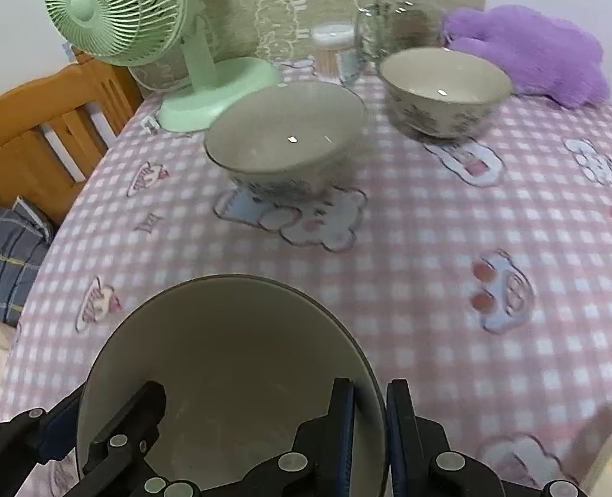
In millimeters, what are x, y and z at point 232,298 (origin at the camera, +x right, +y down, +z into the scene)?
(-29, 19, 143)

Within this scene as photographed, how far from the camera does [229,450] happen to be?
147 mm

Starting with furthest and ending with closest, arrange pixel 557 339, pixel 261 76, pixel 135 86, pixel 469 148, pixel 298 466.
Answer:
pixel 135 86 → pixel 261 76 → pixel 469 148 → pixel 557 339 → pixel 298 466

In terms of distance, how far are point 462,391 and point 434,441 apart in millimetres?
134

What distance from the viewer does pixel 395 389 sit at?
0.337 ft

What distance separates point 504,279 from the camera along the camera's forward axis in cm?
23.1

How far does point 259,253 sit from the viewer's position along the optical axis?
0.281 metres

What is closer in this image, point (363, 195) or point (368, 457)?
point (368, 457)

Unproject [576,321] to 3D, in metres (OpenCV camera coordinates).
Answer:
(0.186, 0.046, 0.200)

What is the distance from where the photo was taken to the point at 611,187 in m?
0.269

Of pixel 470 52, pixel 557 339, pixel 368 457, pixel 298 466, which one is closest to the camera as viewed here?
pixel 298 466

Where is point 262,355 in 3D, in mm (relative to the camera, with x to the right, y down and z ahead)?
(-19, 44, 147)

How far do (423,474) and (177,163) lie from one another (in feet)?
1.256

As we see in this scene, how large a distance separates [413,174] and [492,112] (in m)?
0.091

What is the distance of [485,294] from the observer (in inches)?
8.93

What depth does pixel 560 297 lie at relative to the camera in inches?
8.42

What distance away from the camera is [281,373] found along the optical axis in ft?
0.477

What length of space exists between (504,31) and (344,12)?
0.210m

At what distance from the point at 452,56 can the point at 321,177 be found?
214 millimetres

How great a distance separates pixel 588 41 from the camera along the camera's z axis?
12.09 inches

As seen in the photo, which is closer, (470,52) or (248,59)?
(470,52)

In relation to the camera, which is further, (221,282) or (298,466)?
(221,282)

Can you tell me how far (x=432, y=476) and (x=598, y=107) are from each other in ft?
1.724
